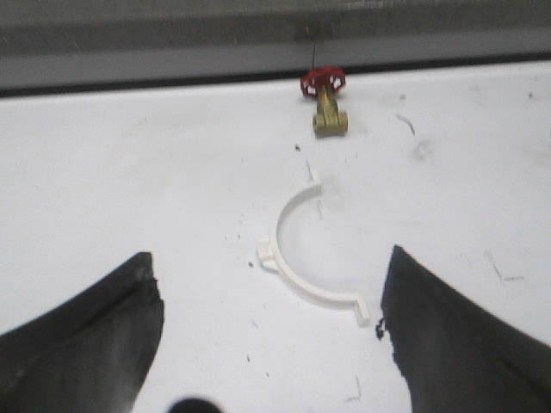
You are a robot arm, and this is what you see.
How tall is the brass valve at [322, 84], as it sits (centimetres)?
Its top is 4.3 centimetres up.
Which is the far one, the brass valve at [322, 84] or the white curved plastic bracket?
My answer is the brass valve.
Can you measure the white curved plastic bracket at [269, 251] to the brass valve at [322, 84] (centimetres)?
Looks like 20.3 centimetres.
